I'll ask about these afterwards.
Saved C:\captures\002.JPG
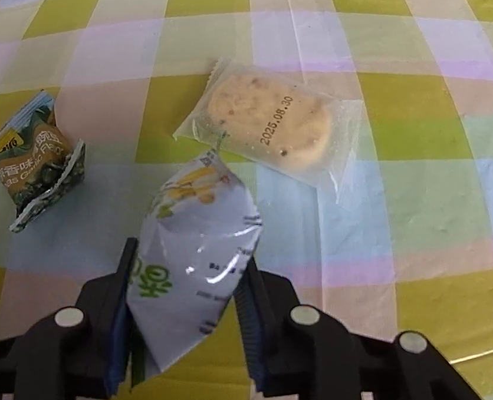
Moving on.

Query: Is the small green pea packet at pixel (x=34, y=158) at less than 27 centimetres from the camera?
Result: yes
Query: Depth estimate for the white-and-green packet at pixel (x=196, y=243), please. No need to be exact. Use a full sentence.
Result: From the lens, the white-and-green packet at pixel (x=196, y=243) is about 9 centimetres away.
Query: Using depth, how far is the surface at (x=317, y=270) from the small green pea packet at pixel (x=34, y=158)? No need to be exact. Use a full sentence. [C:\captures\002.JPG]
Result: From the surface at (x=317, y=270) to the small green pea packet at pixel (x=34, y=158) it is 13 centimetres.
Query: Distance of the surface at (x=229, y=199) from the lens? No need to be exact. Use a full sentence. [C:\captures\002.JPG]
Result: The camera sees the surface at (x=229, y=199) at a depth of 10 centimetres.
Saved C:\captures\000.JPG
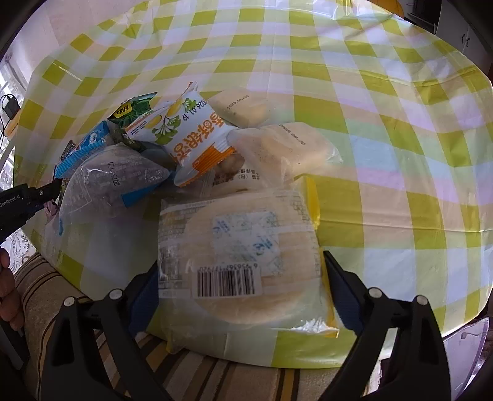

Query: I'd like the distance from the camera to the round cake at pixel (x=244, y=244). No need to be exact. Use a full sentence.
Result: The round cake at pixel (x=244, y=244) lies at roughly 8 centimetres from the camera.
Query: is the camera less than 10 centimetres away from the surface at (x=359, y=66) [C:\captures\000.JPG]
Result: no
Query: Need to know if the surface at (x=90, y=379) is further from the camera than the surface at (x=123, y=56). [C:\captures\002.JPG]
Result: no
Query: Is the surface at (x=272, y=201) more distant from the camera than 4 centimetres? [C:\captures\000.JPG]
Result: yes
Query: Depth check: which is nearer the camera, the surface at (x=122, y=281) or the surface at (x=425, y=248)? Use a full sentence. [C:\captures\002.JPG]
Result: Between the surface at (x=122, y=281) and the surface at (x=425, y=248), the lens is nearest to the surface at (x=122, y=281).
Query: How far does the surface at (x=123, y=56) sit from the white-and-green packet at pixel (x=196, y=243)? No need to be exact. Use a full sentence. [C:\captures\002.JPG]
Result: The Euclidean distance from the white-and-green packet at pixel (x=196, y=243) to the surface at (x=123, y=56) measures 15 centimetres.
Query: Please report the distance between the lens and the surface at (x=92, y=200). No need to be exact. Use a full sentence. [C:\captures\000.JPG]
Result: In camera coordinates, the surface at (x=92, y=200) has a depth of 9 centimetres.
